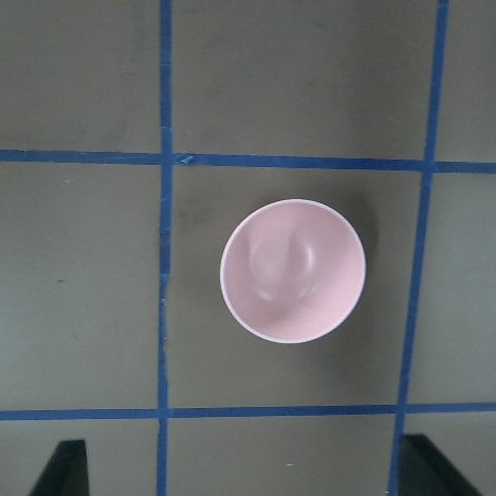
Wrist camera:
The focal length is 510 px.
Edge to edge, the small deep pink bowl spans 0.12 m.
